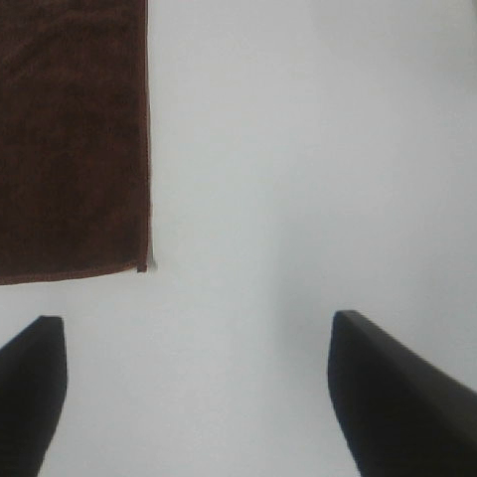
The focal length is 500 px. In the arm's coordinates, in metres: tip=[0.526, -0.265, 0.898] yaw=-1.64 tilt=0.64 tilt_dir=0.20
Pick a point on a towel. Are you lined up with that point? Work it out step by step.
Towel: at (15, 139)
Where the gripper would land if lowered straight down: (241, 349)
Error right in the image ≈ -0.148 m
Error up in the image ≈ 0.133 m
Image right, in the arm's axes = (cos(yaw), sin(yaw)) = (cos(-1.64), sin(-1.64)) = (-0.069, -0.998)
Image up, in the arm's axes = (-sin(yaw), cos(yaw)) = (0.998, -0.069)
Move = error right × image right + error up × image up = -0.148 × (-0.069, -0.998) + 0.133 × (0.998, -0.069) = (0.143, 0.139) m
New position = tip + move = (0.526, -0.265) + (0.143, 0.139) = (0.669, -0.126) m
Distance to move = √(0.143² + 0.139²) = 0.199 m
Lined up (within 0.02 m)? 0.199 ≥ 0.02, so no
